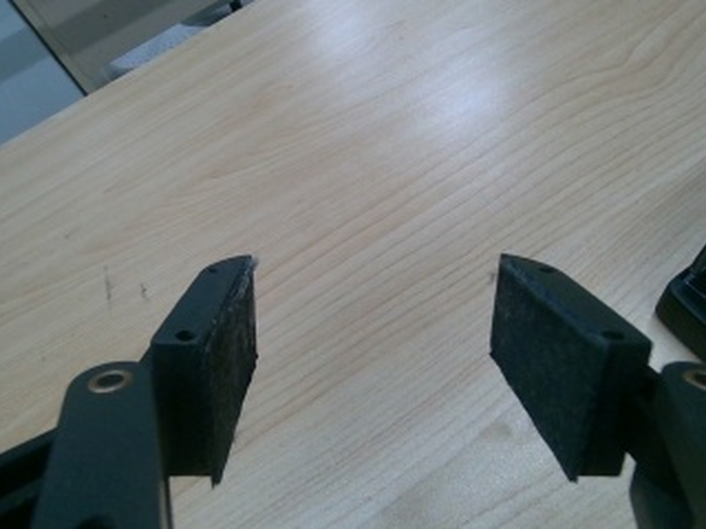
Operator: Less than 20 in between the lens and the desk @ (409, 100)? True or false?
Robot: True
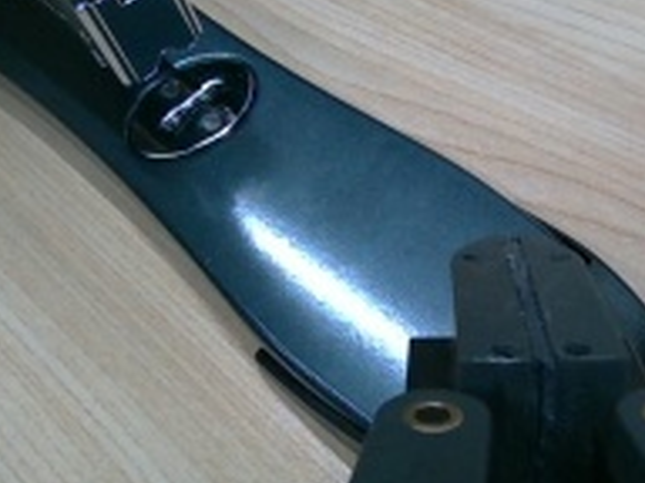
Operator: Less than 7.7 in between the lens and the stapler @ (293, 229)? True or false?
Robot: True
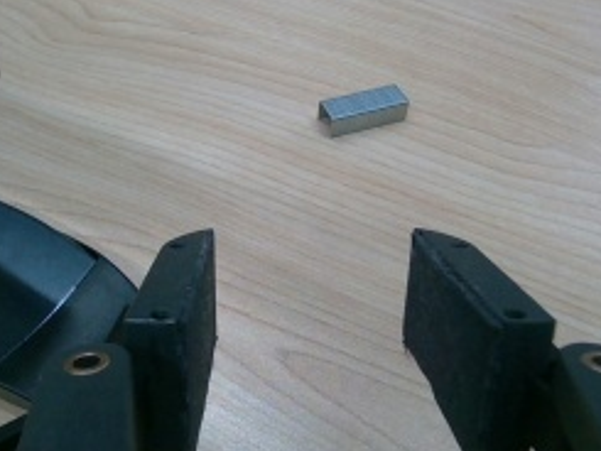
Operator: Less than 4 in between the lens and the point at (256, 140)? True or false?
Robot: False
